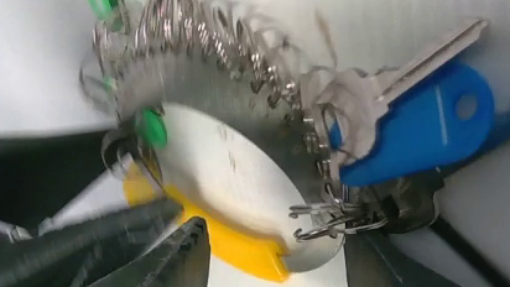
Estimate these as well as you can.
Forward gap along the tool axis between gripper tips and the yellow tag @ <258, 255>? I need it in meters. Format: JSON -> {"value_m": 0.012}
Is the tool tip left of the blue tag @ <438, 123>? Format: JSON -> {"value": true}
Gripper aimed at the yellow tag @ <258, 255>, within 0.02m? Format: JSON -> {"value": false}
